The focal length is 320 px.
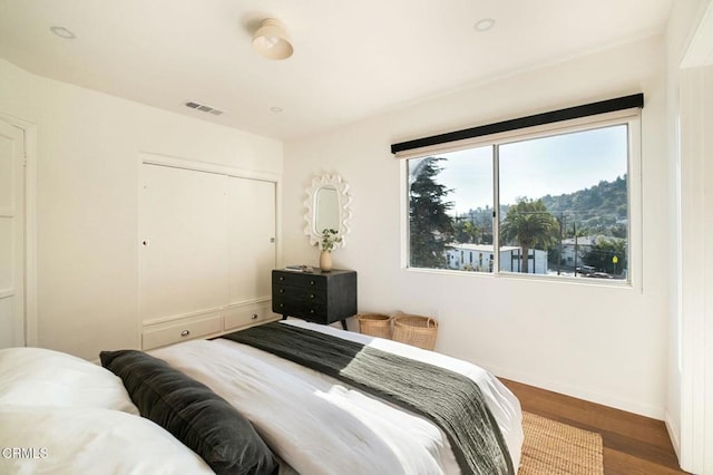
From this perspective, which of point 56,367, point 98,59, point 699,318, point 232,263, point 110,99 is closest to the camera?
point 56,367

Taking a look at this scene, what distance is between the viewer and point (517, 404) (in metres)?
1.58

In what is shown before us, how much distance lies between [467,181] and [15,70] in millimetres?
3706

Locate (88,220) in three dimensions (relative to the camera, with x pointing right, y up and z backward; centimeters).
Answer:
(-232, 15, -275)

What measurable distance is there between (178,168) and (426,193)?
2.61m

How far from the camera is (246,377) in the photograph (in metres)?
1.37

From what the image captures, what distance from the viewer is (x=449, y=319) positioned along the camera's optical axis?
2.93 metres

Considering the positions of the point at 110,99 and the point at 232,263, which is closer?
the point at 110,99

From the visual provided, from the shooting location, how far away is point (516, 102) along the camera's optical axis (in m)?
2.59

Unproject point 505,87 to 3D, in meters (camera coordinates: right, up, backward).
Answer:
(1.23, 1.24, -2.63)

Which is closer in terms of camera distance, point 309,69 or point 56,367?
point 56,367

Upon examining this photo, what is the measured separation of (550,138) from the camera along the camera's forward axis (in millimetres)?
2533

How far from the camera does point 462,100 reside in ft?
9.37

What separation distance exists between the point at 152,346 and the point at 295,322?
186 cm

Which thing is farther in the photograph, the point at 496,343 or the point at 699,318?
the point at 496,343

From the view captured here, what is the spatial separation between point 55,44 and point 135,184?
3.99ft

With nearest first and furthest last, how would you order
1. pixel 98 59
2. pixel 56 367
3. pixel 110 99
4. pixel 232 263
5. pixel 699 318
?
pixel 56 367 < pixel 699 318 < pixel 98 59 < pixel 110 99 < pixel 232 263

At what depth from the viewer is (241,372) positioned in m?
1.42

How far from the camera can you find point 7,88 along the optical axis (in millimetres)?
2326

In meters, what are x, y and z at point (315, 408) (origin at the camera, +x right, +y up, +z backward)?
(-0.15, -0.61, -1.13)

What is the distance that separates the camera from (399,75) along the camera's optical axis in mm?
2561

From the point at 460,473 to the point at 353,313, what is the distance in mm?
2452

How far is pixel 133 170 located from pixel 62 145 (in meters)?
0.51
